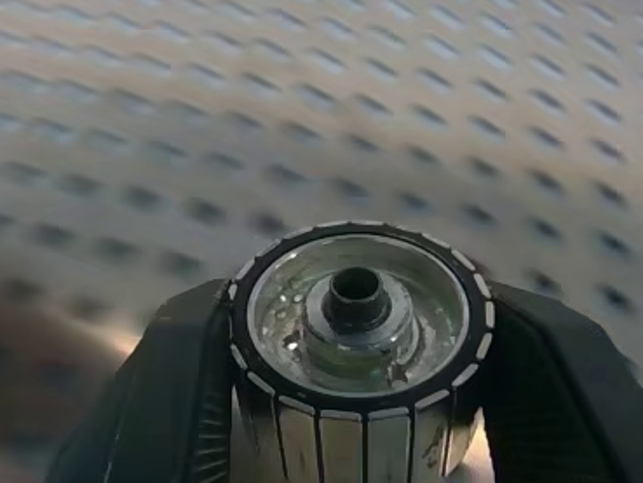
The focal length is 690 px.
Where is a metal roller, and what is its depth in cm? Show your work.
Location: (361, 332)
Opposite edges: (236, 361), (481, 361)
Size in pixels = 481 - 236 = 245 px
True size ≈ 3.0 cm
Depth = focal length × true size / size in pixels = 690 × 3.0 / 245 = 8.4 cm
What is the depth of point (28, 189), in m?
0.17
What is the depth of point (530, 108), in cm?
20.3
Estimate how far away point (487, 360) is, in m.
0.08
